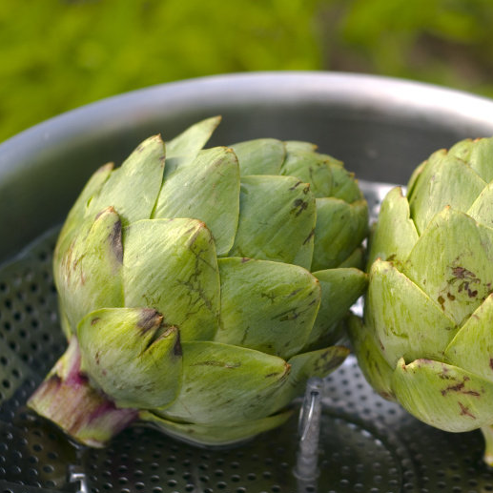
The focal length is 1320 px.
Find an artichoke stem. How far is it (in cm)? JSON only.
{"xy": [78, 402], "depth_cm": 40.5}
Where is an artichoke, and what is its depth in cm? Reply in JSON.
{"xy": [202, 289], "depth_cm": 37.7}
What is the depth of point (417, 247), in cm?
38.5
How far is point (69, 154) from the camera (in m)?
0.463
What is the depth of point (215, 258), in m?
0.379
